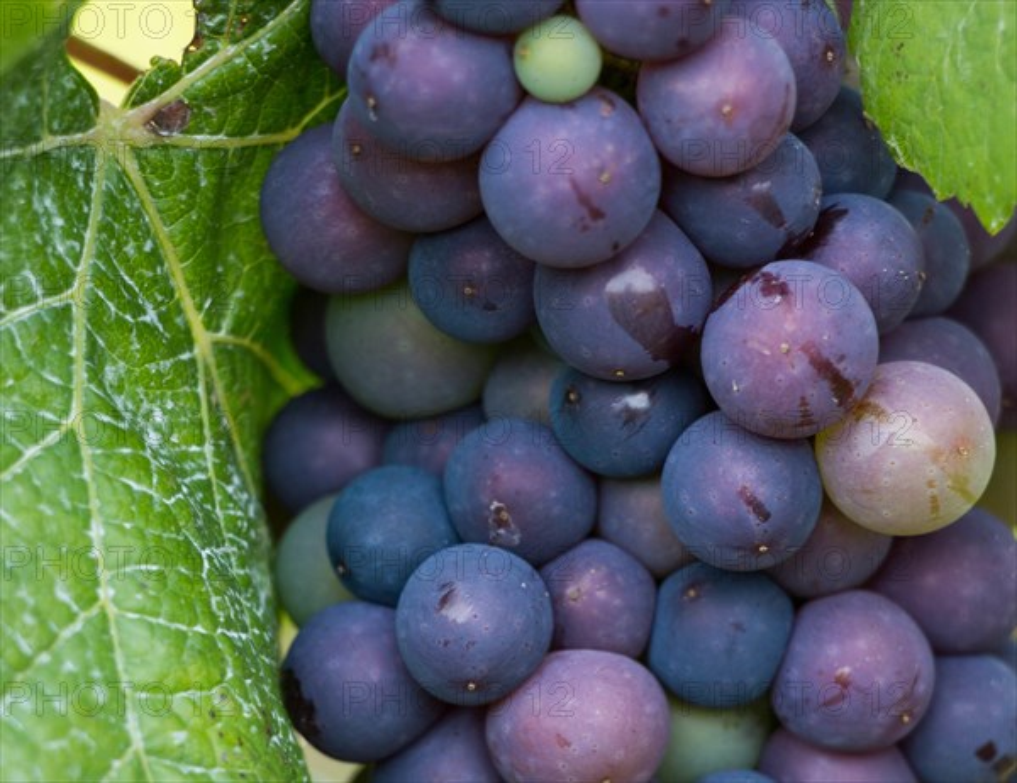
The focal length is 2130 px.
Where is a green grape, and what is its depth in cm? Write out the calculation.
Location: (307, 565)
Endpoints: (302, 624), (314, 502)
Size in the image = √((314 - 302)² + (624 - 502)²) = 123 px
Actual size ≈ 1.2 cm
Distance = focal length · actual size / size in the image = 2130 · 1.2 / 123 = 20.8 cm
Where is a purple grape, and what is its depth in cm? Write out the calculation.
Location: (570, 178)
Endpoints: (490, 219), (648, 139)
Size in the image = √((648 - 490)² + (219 - 139)²) = 177 px
Actual size ≈ 1.4 cm
Distance = focal length · actual size / size in the image = 2130 · 1.4 / 177 = 16.8 cm
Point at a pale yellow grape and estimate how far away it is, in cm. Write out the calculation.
Location: (909, 451)
Endpoints: (843, 510), (973, 392)
Size in the image = √((973 - 843)² + (510 - 392)²) = 176 px
Actual size ≈ 1.5 cm
Distance = focal length · actual size / size in the image = 2130 · 1.5 / 176 = 18.2 cm
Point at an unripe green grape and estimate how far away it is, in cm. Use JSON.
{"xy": [556, 60], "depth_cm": 16.8}
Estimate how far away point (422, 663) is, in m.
0.181
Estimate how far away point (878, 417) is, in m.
0.177
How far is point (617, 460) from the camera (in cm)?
18.4
